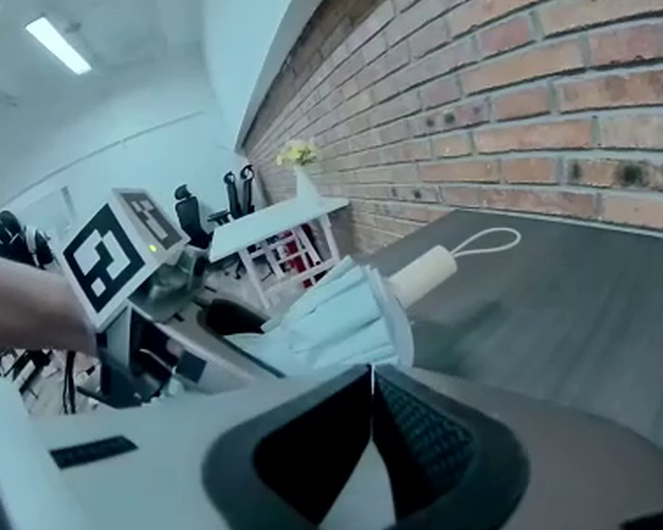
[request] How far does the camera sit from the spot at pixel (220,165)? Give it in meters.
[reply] 3.531 m
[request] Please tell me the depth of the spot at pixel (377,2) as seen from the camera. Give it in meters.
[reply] 0.453 m
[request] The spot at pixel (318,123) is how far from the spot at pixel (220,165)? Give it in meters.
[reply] 3.016 m
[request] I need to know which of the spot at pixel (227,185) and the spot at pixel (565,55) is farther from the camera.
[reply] the spot at pixel (227,185)
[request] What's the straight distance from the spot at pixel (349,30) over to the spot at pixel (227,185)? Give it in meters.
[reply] 3.310 m
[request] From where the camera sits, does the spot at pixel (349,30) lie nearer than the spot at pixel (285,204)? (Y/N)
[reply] Y
